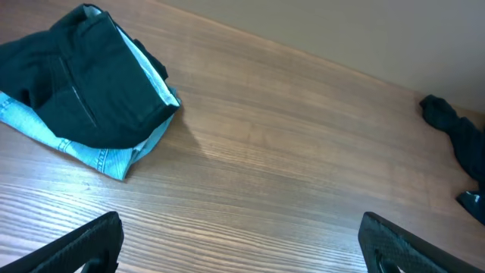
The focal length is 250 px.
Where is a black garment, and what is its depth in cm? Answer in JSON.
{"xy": [73, 75], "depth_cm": 34.5}
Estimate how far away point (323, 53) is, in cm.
68.9
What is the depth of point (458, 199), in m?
0.626
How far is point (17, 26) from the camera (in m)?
0.477
